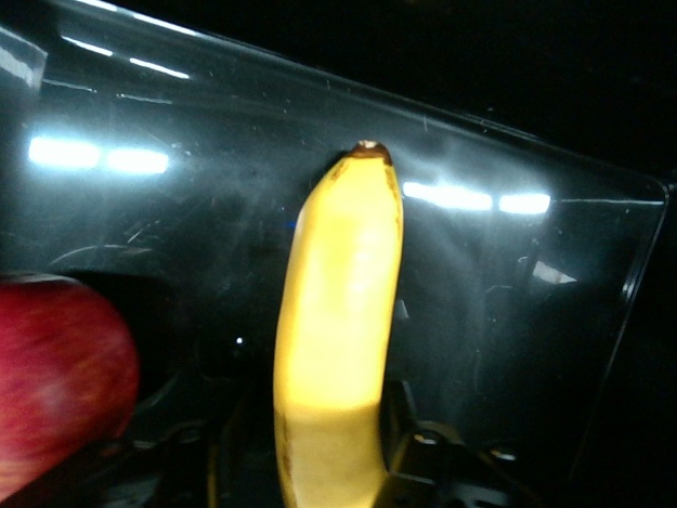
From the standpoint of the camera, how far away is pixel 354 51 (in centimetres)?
13.4

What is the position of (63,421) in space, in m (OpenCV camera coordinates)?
(-0.067, 0.041, 0.102)

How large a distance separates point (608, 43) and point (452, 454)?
11.1 cm

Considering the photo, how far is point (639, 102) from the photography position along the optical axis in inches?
4.62

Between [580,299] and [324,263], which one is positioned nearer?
[324,263]

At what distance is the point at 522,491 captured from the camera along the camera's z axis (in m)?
0.09

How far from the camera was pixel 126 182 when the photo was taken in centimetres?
15.3

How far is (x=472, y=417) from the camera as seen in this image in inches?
6.74

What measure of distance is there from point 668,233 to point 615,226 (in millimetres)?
20

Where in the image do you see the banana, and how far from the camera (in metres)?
(341, 287), 0.124 metres

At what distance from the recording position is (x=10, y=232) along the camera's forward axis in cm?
15.3

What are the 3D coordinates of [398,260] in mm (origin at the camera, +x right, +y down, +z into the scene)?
(18, 2, 129)

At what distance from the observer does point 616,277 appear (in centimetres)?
16.8

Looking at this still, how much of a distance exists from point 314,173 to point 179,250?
0.06 metres

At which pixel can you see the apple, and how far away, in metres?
[54,373], 0.103 metres

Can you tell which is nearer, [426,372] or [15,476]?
[15,476]

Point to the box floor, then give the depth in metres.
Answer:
[536, 298], 0.167 metres

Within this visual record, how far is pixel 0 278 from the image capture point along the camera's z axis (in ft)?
0.39

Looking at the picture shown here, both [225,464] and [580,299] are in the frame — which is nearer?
[225,464]

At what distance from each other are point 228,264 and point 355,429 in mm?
75
